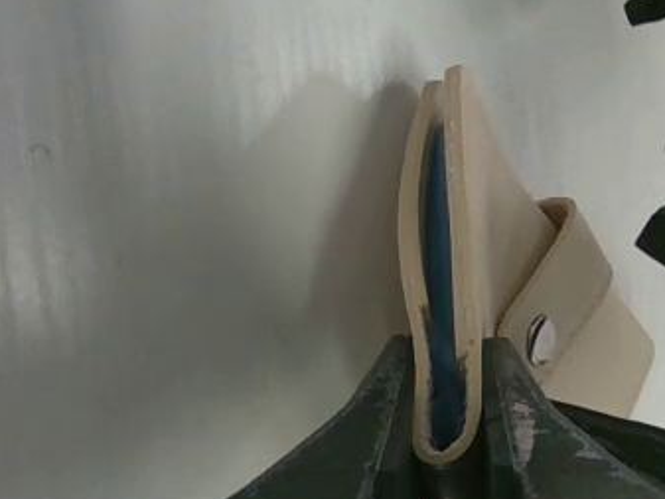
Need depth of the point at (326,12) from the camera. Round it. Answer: ~15 cm.
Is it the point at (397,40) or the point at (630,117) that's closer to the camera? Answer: The point at (397,40).
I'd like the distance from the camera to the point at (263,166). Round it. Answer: ~14 cm.
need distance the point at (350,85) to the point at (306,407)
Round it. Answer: ~6 cm.
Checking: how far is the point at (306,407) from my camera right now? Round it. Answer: ~15 cm.
